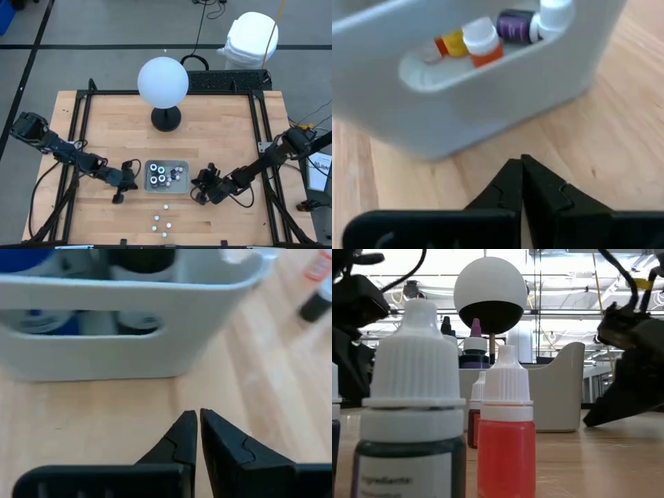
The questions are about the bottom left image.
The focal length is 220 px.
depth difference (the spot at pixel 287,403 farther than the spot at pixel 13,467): 35 millimeters.
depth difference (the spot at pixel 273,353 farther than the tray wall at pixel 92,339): 67 millimeters.
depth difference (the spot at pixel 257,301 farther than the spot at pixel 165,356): 70 millimeters.
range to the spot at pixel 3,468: 112 millimeters.
